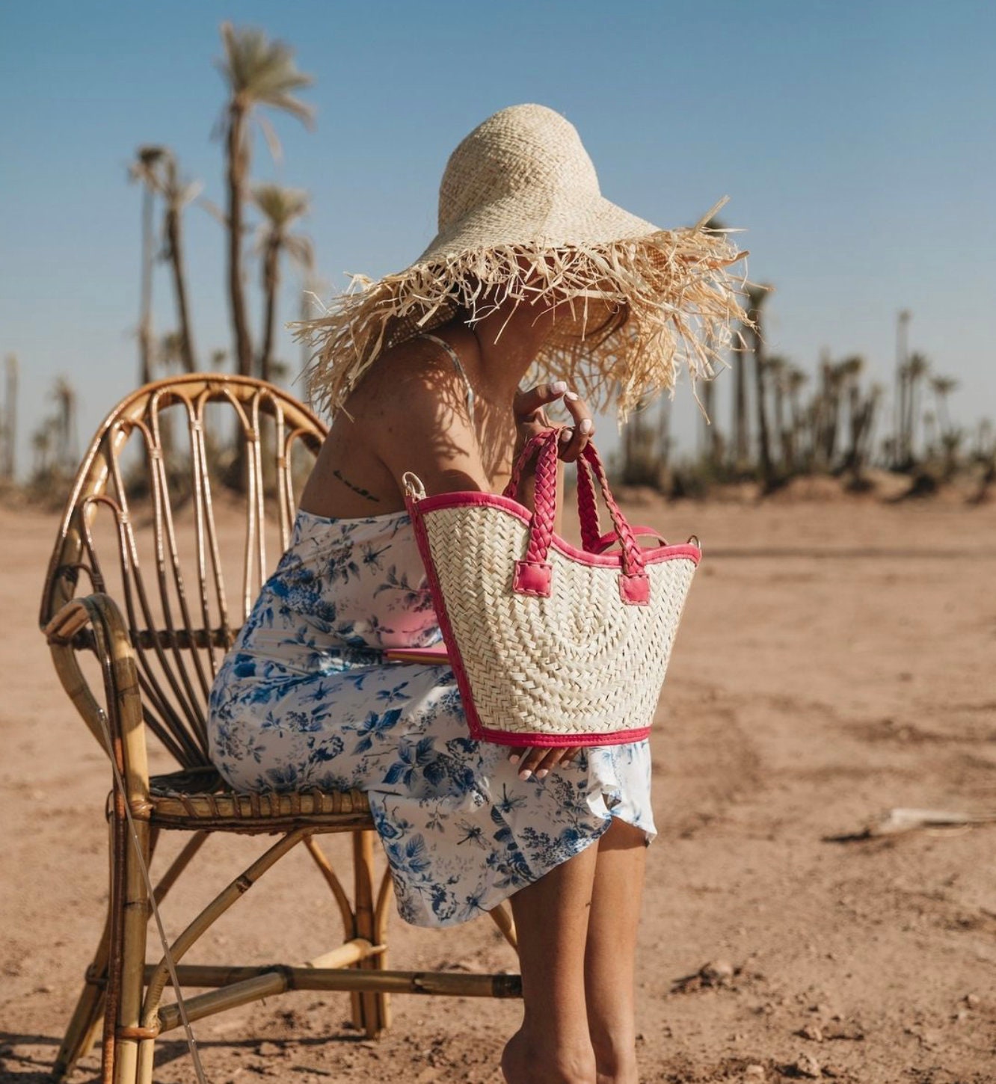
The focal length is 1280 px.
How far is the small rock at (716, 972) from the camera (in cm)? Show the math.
Edge pixels: (698, 973), (735, 973)
Real size ≈ 7.8 cm
Size in the image = 735 - 698 = 37 px
Distance from the camera = focal length · real size / size in the image = 1280 · 7.8 / 37 = 269.8 cm
